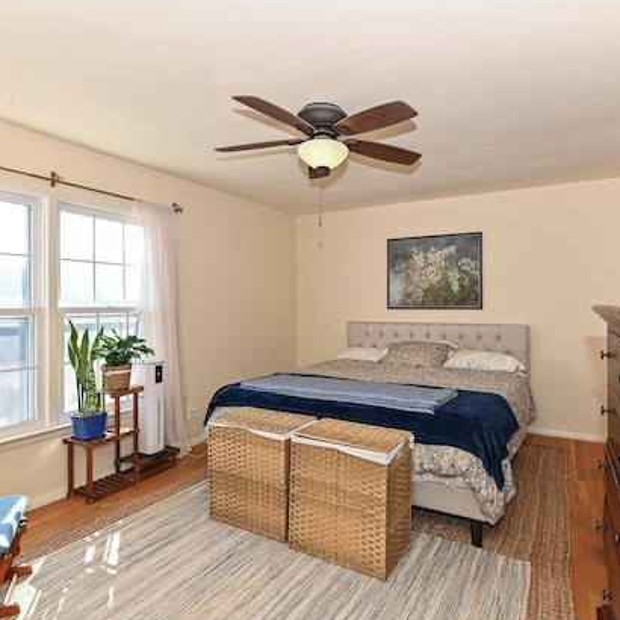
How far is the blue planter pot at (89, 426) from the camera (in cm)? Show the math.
Edges: (71, 425), (106, 425)
Physical size ≈ 24.5 cm
Size in the image = 106 - 71 = 35 px
Focal length ≈ 410 px
Depth = focal length · physical size / size in the image = 410 · 24.5 / 35 = 287.0 cm
